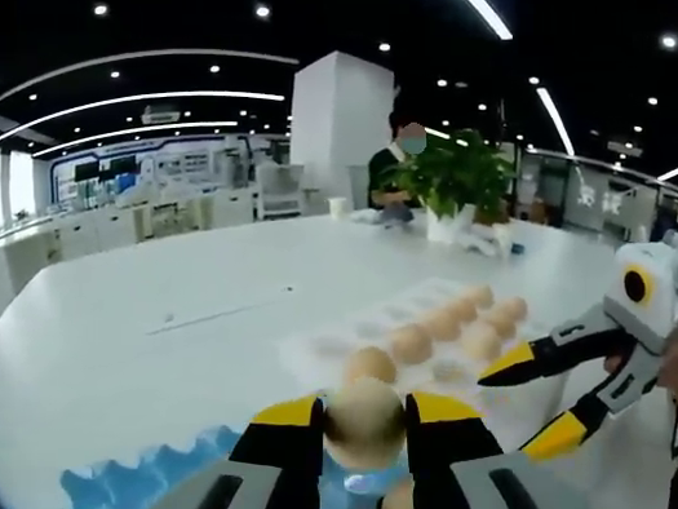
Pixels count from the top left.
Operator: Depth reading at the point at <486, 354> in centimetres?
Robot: About 21.5 centimetres
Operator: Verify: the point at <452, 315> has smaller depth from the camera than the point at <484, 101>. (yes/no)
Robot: Yes
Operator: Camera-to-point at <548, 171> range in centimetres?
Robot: About 452.3 centimetres
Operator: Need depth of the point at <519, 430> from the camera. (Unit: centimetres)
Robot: About 13.5 centimetres
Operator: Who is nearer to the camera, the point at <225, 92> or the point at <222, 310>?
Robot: The point at <222, 310>
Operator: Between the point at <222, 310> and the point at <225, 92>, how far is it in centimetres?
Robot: About 516.0 centimetres
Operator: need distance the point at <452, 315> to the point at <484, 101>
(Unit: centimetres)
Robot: About 516.4 centimetres
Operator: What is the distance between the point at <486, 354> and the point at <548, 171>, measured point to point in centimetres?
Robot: About 647.4 centimetres
